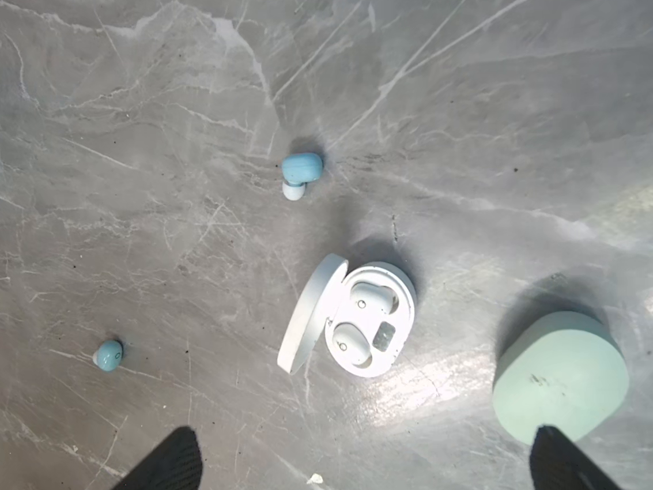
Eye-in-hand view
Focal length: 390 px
Question: Is a small leftward camera yaw a good way to centre the closed mint case @ column 561, row 374?
a. no b. yes
Answer: a

Question: Which side edge, right or left, could the closed mint case @ column 561, row 374 reach only after the longer sideways trip?
a. left b. right
Answer: a

